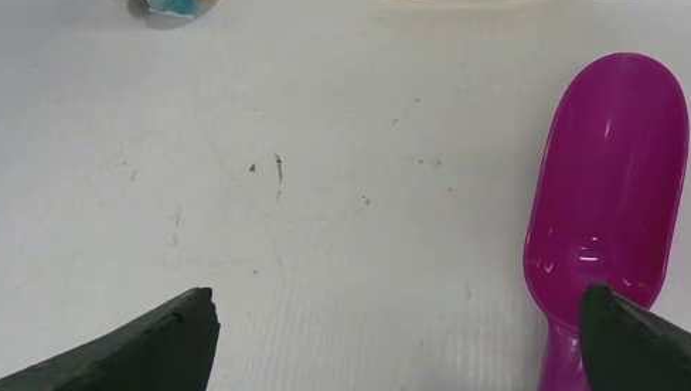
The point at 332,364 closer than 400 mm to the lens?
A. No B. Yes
B
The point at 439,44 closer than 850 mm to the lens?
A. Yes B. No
A
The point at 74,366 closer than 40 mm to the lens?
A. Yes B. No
B
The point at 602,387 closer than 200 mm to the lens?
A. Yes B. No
A
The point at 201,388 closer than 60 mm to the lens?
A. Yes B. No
B
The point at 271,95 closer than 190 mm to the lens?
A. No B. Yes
A
